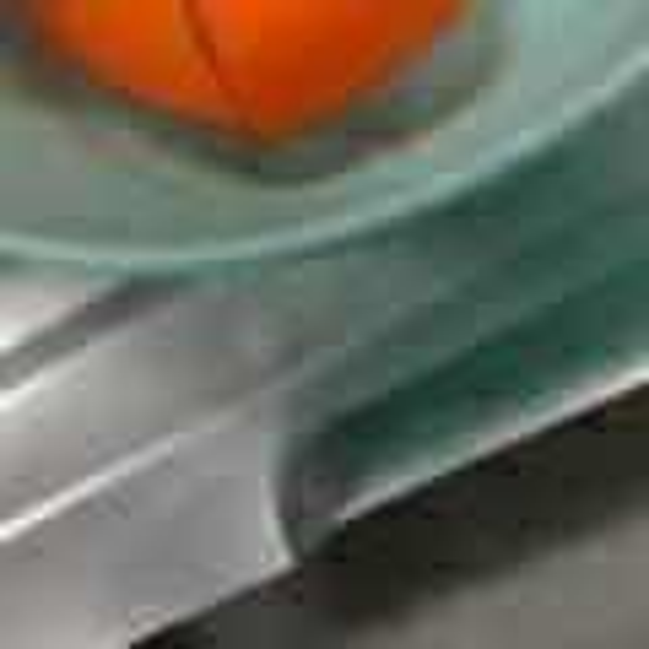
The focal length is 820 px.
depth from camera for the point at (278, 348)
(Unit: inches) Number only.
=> 4.9
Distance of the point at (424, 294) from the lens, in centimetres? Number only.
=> 11.6
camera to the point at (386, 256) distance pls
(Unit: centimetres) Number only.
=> 11.7
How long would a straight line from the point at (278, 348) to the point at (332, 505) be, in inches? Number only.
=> 1.0
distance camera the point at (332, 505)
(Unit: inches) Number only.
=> 4.6
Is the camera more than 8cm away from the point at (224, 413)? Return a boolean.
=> true
